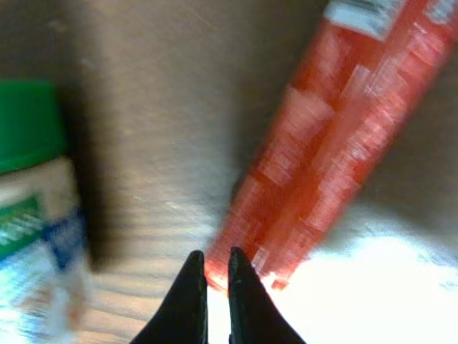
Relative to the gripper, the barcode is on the right.
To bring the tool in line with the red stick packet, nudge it right.
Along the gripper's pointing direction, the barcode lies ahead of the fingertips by 0.011m.
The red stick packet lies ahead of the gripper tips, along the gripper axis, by 0.007m.
